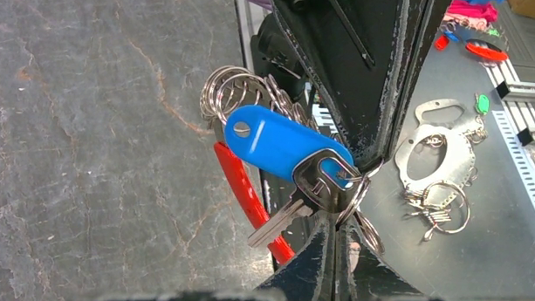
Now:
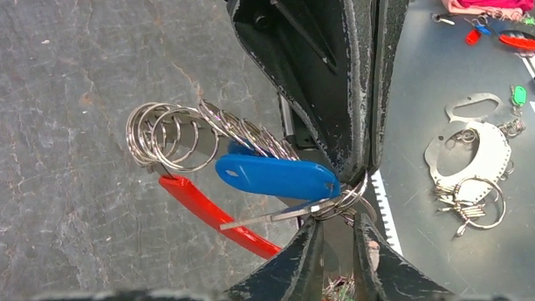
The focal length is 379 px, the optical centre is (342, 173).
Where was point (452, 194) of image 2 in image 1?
[420, 198]
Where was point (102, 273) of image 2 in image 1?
[42, 277]
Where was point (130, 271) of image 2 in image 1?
[77, 275]
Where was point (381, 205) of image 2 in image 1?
hidden
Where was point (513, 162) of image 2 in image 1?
[477, 169]
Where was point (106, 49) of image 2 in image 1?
[50, 18]
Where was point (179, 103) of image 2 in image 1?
[137, 87]
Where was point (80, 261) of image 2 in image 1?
[14, 263]
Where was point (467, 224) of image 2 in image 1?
[434, 229]
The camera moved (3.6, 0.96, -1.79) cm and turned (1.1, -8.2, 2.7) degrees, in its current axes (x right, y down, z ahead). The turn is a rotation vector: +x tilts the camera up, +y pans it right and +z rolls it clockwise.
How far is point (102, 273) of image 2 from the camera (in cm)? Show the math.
Same point in image 1: (42, 277)
Lens distortion: small
Corrected for the turn = (42, 277) rotated by (-1.1, 8.2, -2.7) degrees = (125, 286)
Disparity in x = 125 - 102 = 23 px
Pixels from centre = 125 - 342 = -217 px
Depth = (focal length * move right - pixels from centre * move ahead) / disparity = (379 * 3.6 - (-217) * (-1.79)) / 23 = (1364.4 - 388.43) / 23 = 975.97 / 23 = 42.4 cm
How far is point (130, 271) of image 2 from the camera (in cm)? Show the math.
Same point in image 1: (77, 275)
Lens distortion: small
Corrected for the turn = (77, 275) rotated by (-1.1, 8.2, -2.7) degrees = (154, 284)
Disparity in x = 154 - 130 = 24 px
Pixels from centre = 154 - 342 = -188 px
Depth = (focal length * move right - pixels from centre * move ahead) / disparity = (379 * 3.6 - (-188) * (-1.79)) / 24 = (1364.4 - 336.52) / 24 = 1027.88 / 24 = 42.8 cm
